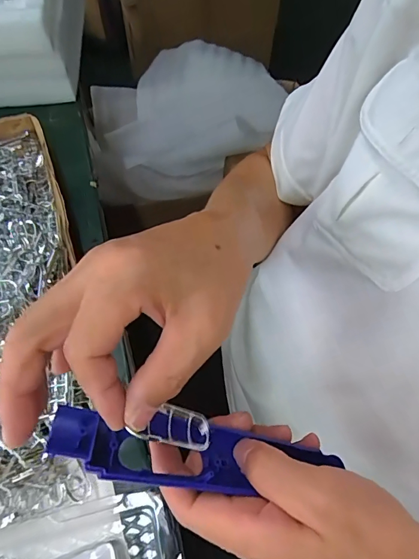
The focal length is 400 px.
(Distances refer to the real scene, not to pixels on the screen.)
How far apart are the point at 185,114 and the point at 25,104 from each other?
48.2 centimetres

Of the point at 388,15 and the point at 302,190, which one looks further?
the point at 302,190

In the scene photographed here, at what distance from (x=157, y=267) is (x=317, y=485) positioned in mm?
138

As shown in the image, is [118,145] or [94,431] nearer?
[94,431]

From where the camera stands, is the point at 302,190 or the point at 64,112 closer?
the point at 302,190

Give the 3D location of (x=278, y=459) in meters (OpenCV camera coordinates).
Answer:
(0.037, 0.098, 0.218)

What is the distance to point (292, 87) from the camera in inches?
45.72

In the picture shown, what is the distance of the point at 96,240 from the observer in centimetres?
47.8

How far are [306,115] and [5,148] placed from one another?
0.378 m

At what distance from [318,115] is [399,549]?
300 millimetres

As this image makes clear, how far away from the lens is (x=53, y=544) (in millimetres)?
322

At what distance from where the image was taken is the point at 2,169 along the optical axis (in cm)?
48.4

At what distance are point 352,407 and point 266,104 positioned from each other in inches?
36.22

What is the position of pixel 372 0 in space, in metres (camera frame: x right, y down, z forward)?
(0.103, -0.178, 0.255)

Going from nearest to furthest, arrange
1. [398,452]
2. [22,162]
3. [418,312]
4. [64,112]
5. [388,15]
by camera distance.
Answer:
[388,15] → [418,312] → [398,452] → [22,162] → [64,112]

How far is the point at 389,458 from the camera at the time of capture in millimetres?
318

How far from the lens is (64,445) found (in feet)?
0.671

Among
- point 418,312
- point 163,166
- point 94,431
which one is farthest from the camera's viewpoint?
point 163,166

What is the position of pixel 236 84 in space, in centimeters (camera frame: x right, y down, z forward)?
(7.1, -52.3, 107.4)

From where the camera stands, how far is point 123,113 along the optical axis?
43.44 inches

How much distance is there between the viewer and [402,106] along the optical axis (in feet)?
0.764

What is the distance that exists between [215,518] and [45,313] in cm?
13.8

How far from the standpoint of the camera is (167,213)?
98.9cm
